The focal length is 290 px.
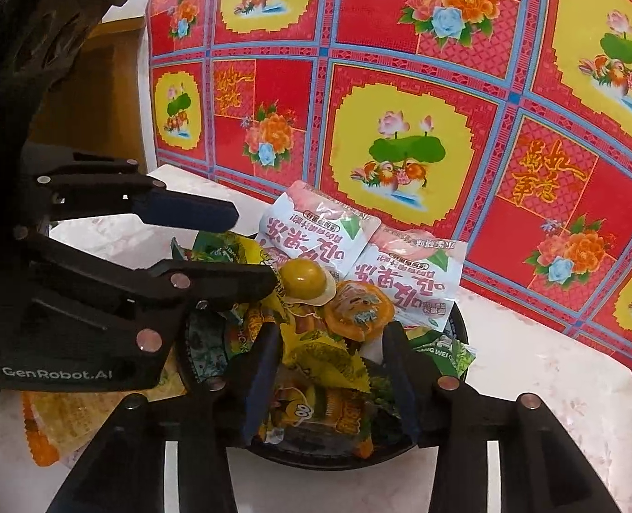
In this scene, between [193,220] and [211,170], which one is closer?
[193,220]

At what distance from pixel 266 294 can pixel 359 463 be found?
84 millimetres

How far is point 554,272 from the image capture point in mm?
173

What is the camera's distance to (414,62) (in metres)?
0.16

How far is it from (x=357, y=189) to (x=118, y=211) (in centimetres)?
18.7

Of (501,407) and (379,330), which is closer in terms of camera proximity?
(501,407)

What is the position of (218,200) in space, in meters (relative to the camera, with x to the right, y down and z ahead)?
(-0.053, -0.030, 0.147)

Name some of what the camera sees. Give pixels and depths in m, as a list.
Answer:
- dark round bowl [314,459]: 0.099 m

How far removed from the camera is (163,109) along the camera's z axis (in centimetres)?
32.3

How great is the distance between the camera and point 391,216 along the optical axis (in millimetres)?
237

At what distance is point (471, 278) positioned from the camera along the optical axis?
0.730 feet

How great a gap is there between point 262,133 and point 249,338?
0.683 ft

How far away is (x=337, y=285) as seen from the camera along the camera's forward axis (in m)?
0.17

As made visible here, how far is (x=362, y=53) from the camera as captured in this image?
0.17 metres

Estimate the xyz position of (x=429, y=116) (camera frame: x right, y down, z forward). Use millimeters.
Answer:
(80, -101, 175)

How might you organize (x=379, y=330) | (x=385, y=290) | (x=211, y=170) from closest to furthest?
(x=379, y=330), (x=385, y=290), (x=211, y=170)

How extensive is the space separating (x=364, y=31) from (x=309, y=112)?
0.09 metres

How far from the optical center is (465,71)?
0.14m
